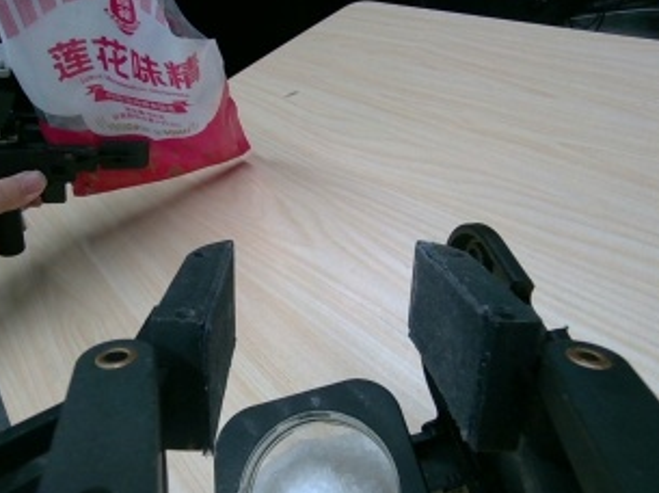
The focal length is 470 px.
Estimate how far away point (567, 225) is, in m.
0.305
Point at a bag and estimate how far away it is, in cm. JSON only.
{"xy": [130, 78], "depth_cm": 32.0}
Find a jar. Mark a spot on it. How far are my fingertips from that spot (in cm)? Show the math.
Where the fingertips would meet: at (321, 275), depth ≈ 11.2 cm
Jar: at (318, 472), depth ≈ 17.3 cm
Ahead = object depth − fingertip depth = 17.3 − 11.2 = 6.1 cm
Right of the fingertips ≈ 0.4 cm
Down from the fingertips ≈ 7.6 cm
Total distance = √(ahead² + right² + down²) = √(6.1² + 0.4² + 7.6²) = 9.8 cm
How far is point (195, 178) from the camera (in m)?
0.456
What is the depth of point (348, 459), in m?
0.174
